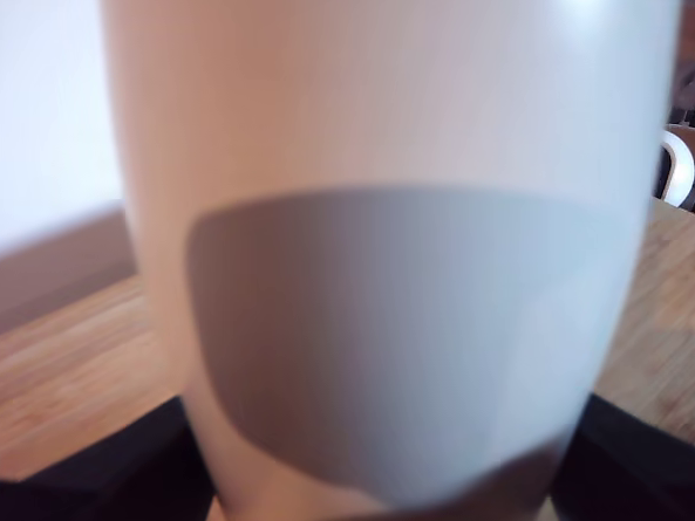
How far away from the viewer does point <84, 153> sit? Tell me briefly.
Roughly 37.8 cm.
Tell me the distance from the viewpoint to point <239, 360>. Tell me briefly.
It's about 7.1 cm away.
i need the depth for point <95, 410>
Tell me briefly.
Roughly 22.7 cm from the viewpoint.
